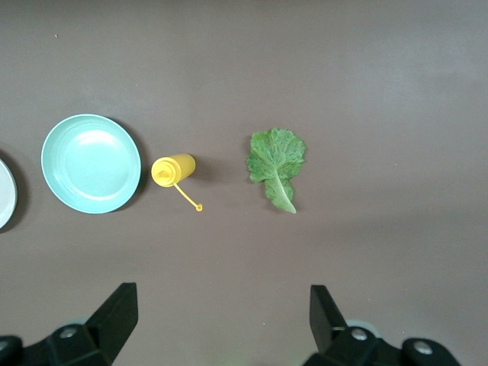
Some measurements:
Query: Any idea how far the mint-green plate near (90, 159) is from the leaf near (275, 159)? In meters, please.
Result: Roughly 0.377 meters.
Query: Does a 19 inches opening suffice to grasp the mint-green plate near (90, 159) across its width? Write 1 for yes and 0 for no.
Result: 1
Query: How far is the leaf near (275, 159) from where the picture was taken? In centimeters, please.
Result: Roughly 58.4 centimeters.
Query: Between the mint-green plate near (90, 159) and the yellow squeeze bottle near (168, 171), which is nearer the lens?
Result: The yellow squeeze bottle.
